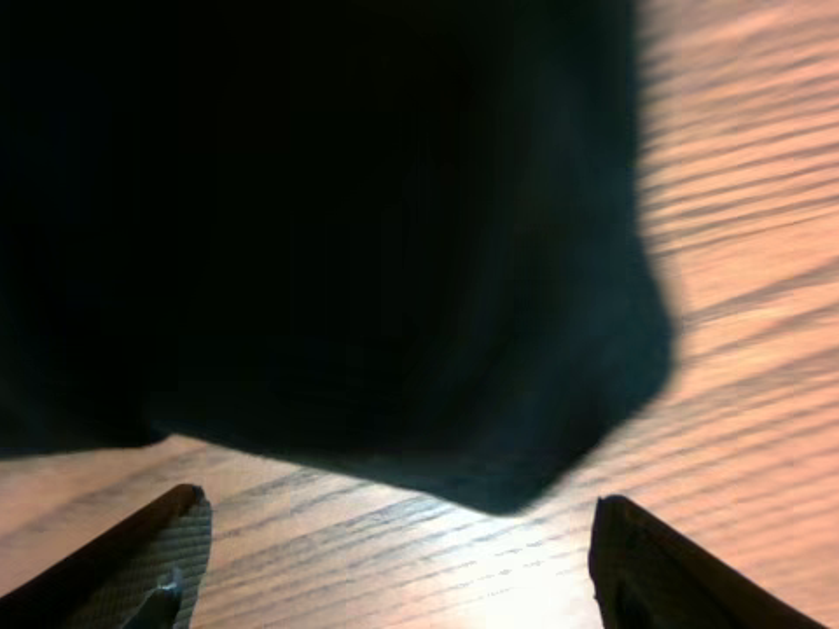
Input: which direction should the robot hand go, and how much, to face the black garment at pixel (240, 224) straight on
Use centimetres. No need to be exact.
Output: Left by 3 centimetres, up by 4 centimetres
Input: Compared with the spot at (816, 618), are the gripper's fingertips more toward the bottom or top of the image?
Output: Top
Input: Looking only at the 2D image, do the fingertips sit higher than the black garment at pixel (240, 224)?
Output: No
